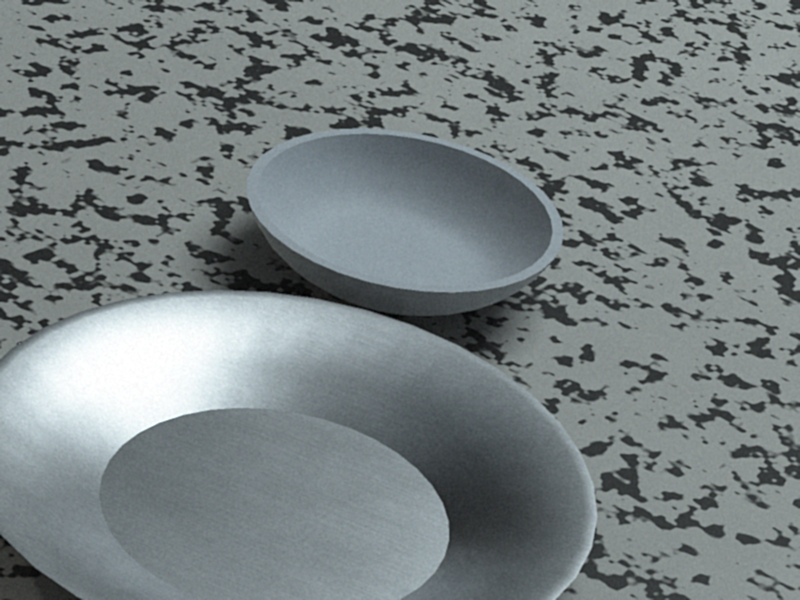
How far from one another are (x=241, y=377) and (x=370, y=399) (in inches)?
1.27

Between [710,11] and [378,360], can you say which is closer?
[378,360]

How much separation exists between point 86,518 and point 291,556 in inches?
1.85

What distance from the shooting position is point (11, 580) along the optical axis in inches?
24.17

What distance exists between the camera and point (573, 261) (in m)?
0.776

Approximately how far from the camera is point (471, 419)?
2.219 ft

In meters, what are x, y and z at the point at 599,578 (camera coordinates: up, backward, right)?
(-0.065, -0.651, 0.047)

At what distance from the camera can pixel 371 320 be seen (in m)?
0.698

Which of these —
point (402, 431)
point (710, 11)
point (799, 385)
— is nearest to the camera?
point (402, 431)

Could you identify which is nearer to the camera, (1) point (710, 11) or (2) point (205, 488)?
(2) point (205, 488)

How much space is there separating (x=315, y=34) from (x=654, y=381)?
0.200 metres

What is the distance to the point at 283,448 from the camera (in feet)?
2.191

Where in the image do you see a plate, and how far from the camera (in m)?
(281,458), 0.664 m

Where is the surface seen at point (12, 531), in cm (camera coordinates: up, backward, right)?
(-5.0, -60.0, -8.4)

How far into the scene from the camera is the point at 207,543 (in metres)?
0.631

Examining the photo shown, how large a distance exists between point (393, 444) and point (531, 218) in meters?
0.109

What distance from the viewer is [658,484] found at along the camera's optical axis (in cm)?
68.8

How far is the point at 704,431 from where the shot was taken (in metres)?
0.712
